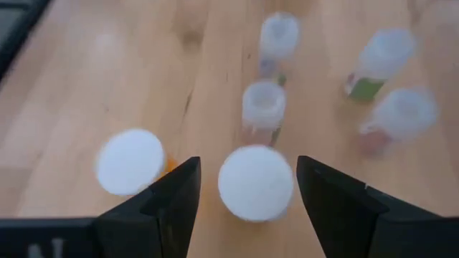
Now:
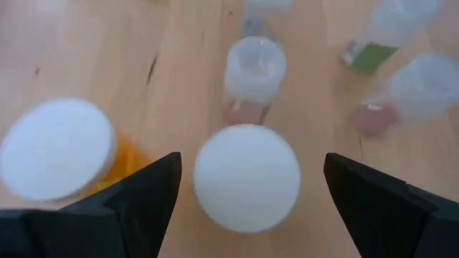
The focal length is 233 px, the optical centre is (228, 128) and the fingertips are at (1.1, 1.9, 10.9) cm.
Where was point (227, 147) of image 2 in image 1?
[241, 161]
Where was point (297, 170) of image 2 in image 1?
[292, 180]
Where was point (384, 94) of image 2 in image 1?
[374, 120]
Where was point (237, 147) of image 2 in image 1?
[248, 162]
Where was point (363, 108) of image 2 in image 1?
[361, 132]
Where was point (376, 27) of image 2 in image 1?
[365, 65]
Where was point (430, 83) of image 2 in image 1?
[406, 112]
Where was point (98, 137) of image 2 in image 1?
[154, 156]
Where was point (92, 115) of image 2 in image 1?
[153, 140]
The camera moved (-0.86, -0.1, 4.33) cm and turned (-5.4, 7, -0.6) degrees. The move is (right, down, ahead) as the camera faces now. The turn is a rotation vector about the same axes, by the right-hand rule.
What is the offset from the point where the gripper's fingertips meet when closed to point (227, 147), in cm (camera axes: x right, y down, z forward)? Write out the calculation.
Same point in image 1: (241, 161)
Lens distortion: small
Without the rotation = (241, 161) rotated by (5.4, -7, 0.6) degrees = (212, 139)
Parallax in x = 212 - 227 = -15 px
Pixels from centre = 212 - 228 = -16 px
Depth = (focal length * move right - pixels from centre * move ahead) / parallax = (233 * (-0.86) - (-16) * 4.33) / (-15) = (-200.38 - (-69.28)) / (-15) = -131.1 / (-15) = 8.7 cm
Right of the camera = (x - centre x) * depth / focal length = (227 - 228) * 8.7 / 233 = 0.0 cm
Down from the camera = (y - centre y) * depth / focal length = (147 - 128) * 8.7 / 233 = 0.7 cm
Offset = (right, down, depth) - fingertips = (0.0, 0.7, 8.7) - (1.1, 1.9, 10.9) = (-1.1, -1.2, -2.2) cm
Between the fingers? no
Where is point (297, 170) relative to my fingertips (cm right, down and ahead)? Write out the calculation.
Same point in image 1: (292, 180)
Lens distortion: small
Without the rotation = (292, 180) rotated by (5.4, -7, 0.6) degrees = (261, 157)
Parallax in x = 261 - 297 = -36 px
Pixels from centre = 261 - 228 = 33 px
Depth = (focal length * move right - pixels from centre * move ahead) / parallax = (233 * (-0.86) - 33 * 4.33) / (-36) = (-200.38 - 142.89) / (-36) = -343.27 / (-36) = 9.5 cm
Right of the camera = (x - centre x) * depth / focal length = (297 - 228) * 9.5 / 233 = 2.8 cm
Down from the camera = (y - centre y) * depth / focal length = (170 - 128) * 9.5 / 233 = 1.7 cm
Offset = (right, down, depth) - fingertips = (2.8, 1.7, 9.5) - (1.1, 1.9, 10.9) = (1.7, -0.2, -1.4) cm
Between the fingers? yes
